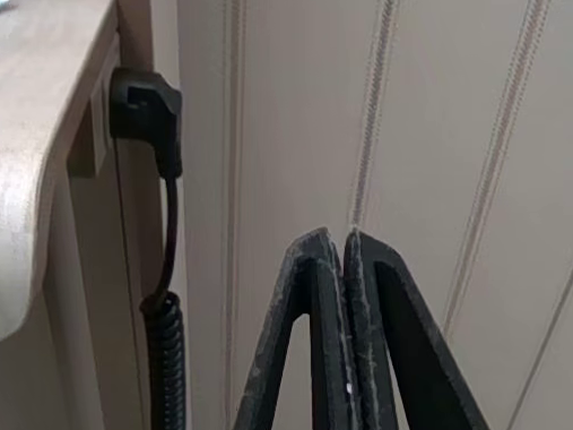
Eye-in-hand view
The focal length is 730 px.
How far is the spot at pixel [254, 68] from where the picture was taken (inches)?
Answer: 22.5 inches
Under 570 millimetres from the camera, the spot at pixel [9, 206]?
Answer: Yes
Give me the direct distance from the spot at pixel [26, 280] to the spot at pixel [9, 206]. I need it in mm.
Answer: 27 millimetres
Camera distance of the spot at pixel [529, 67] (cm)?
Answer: 57.5 centimetres
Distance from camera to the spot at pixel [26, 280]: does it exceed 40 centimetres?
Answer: No
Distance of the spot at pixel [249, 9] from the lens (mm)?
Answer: 542 millimetres
